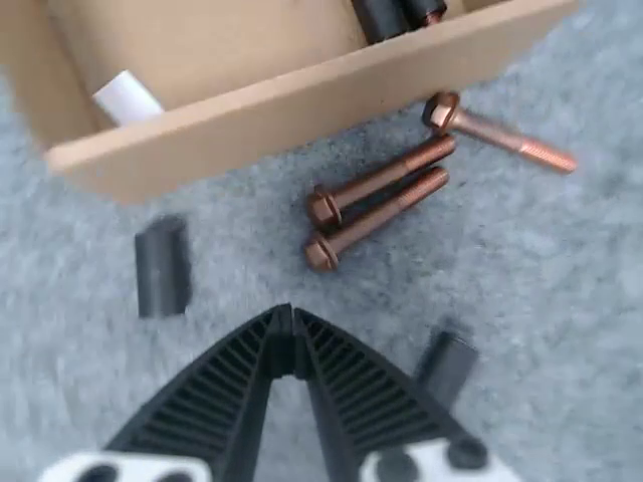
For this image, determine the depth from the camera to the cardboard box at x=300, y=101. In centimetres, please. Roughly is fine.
approximately 16 cm
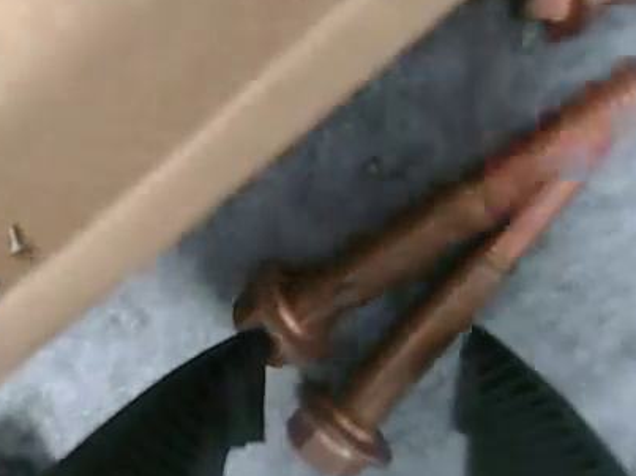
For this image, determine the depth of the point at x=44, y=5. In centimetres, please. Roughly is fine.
approximately 11 cm
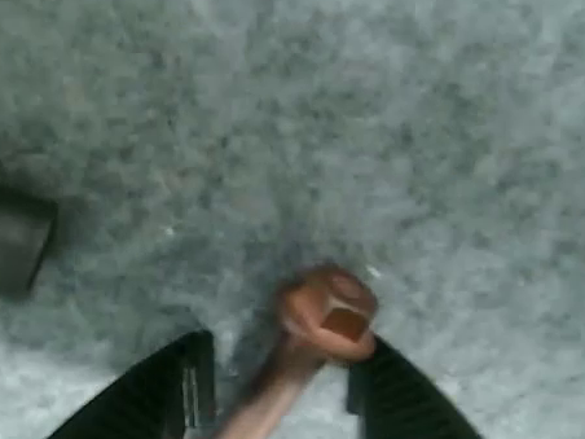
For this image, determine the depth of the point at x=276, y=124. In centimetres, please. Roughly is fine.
approximately 10 cm
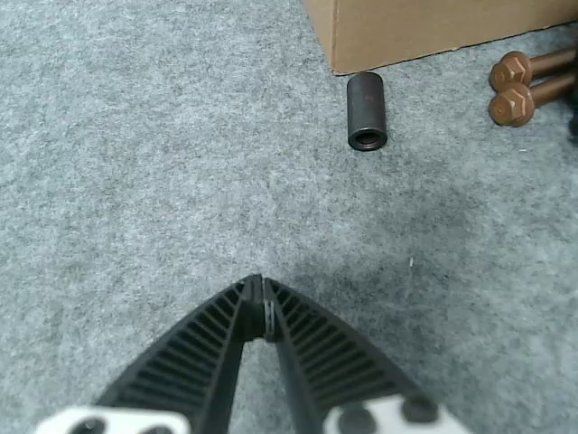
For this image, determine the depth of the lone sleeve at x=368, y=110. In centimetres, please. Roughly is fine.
approximately 19 cm
